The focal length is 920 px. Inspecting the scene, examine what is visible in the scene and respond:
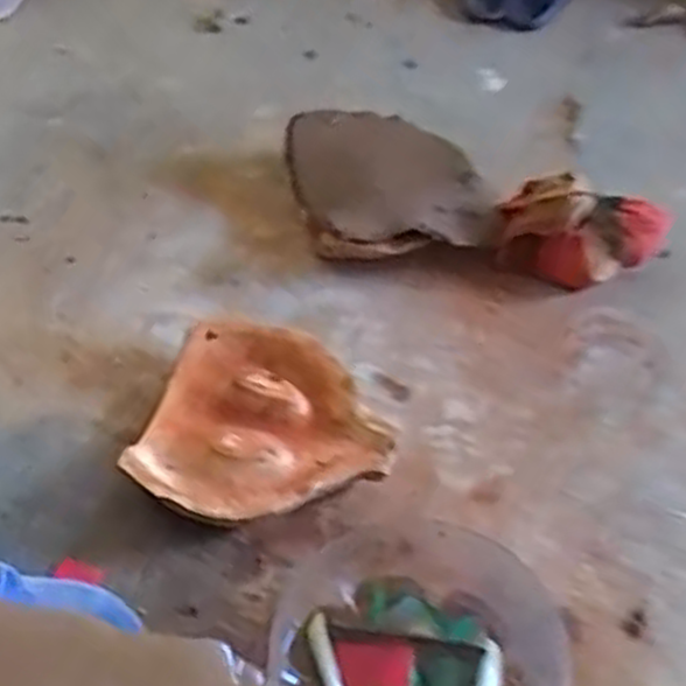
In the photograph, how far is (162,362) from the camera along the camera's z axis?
106.9cm

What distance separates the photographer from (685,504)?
3.152ft

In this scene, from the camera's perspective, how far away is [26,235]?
1.233 meters

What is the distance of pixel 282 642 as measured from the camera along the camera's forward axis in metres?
0.769

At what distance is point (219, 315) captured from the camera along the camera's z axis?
1.108 metres

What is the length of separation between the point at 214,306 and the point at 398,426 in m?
0.275

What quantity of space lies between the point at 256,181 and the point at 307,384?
1.368ft

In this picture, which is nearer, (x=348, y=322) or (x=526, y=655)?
(x=526, y=655)

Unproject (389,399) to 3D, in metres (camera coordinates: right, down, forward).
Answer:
(0.053, 0.065, 1.060)

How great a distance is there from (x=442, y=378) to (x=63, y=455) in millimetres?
435

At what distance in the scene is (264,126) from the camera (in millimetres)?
1375

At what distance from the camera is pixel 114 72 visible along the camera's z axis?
58.83 inches

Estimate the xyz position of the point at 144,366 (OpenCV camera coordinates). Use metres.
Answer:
(-0.230, 0.028, 1.064)

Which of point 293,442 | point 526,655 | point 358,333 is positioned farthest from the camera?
point 358,333

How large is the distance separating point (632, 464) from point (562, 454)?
7.5 cm

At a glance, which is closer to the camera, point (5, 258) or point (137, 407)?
point (137, 407)

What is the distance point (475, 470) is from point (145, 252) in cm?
52.6

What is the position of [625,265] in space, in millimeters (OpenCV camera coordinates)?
(359, -98, 1185)

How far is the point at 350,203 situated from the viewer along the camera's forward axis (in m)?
1.283

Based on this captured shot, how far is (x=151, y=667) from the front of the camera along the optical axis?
1.844ft

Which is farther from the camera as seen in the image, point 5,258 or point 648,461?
point 5,258

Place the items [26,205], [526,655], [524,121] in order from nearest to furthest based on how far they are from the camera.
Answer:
[526,655] < [26,205] < [524,121]

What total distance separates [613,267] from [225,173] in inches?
21.95
